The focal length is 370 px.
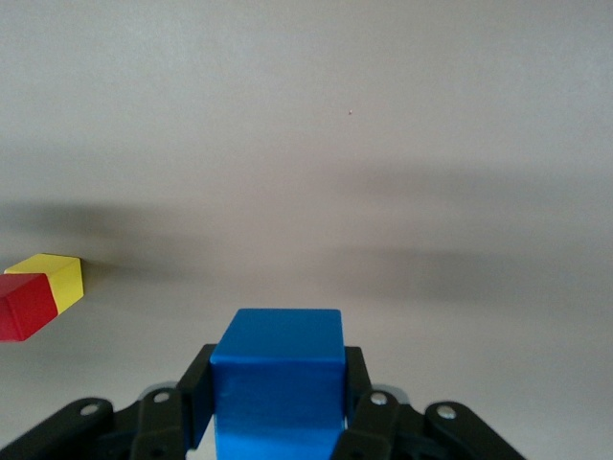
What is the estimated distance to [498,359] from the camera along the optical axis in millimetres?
427

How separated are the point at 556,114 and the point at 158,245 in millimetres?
419

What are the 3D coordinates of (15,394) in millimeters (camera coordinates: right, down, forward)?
(-391, 217, 490)

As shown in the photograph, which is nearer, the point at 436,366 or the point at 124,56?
the point at 124,56

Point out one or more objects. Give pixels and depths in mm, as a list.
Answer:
- blue block (279, 382): 133 mm

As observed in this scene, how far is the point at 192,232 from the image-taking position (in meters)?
0.400

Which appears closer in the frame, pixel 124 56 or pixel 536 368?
pixel 124 56

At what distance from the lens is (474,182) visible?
1.193 ft

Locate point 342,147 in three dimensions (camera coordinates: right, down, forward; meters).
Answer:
(0.033, -0.082, 0.361)

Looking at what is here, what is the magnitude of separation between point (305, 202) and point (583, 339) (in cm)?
34.9

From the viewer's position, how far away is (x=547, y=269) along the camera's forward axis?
0.388 m

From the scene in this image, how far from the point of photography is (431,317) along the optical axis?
0.415 meters

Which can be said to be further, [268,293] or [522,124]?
[268,293]

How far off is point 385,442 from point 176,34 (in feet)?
1.202

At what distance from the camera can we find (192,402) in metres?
0.120

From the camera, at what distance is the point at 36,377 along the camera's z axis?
47.9 cm

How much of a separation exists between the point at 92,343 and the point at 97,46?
0.339 meters

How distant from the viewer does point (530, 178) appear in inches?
14.15
